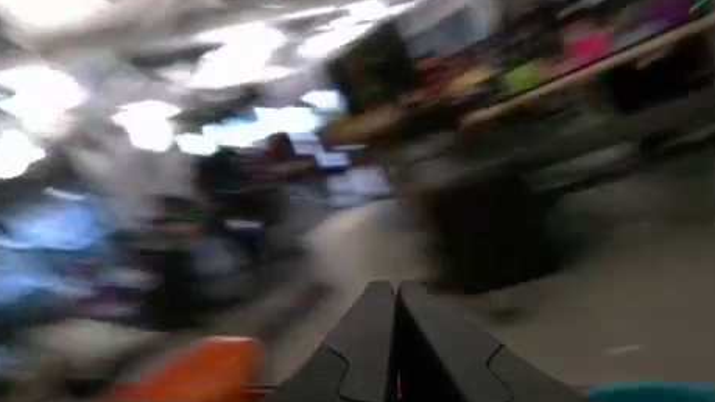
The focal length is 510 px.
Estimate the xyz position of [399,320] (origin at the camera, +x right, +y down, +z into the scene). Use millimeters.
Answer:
(7, 21, 90)

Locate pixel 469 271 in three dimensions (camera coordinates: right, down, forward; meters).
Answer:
(0.636, 0.406, 2.882)

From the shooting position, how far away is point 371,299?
0.311 ft

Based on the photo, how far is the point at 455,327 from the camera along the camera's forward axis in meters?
0.080

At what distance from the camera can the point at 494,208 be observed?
2.855 meters

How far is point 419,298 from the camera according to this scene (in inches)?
3.69

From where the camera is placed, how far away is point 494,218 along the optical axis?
2.858m

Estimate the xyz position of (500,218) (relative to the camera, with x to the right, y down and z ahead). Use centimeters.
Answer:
(80.3, 10.3, 285.6)

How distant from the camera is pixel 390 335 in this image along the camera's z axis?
0.258ft

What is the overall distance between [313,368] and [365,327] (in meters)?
0.016

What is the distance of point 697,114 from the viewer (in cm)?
292.0

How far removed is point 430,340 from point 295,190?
410.5 centimetres

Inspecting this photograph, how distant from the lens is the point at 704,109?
2.912 m

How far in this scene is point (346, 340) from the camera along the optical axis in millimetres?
75
